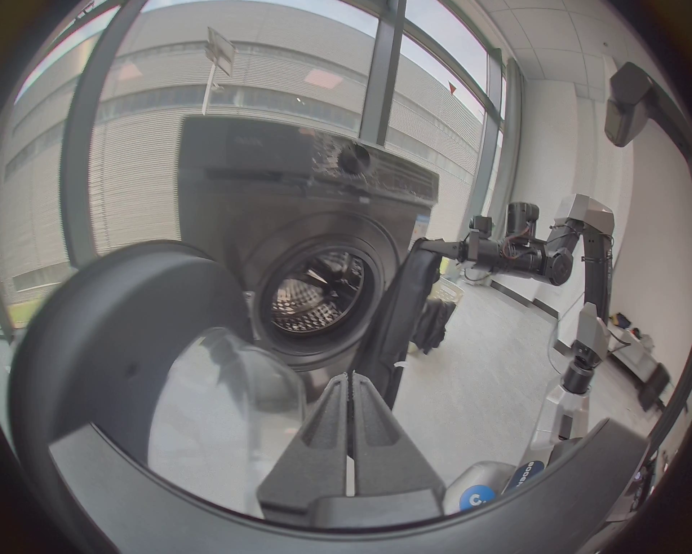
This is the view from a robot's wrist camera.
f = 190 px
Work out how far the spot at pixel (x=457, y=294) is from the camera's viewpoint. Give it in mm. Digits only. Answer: 984
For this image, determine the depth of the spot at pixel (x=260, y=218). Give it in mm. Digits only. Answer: 281
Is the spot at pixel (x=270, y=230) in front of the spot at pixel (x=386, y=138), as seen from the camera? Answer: Yes.
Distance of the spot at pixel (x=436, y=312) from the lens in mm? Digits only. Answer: 773
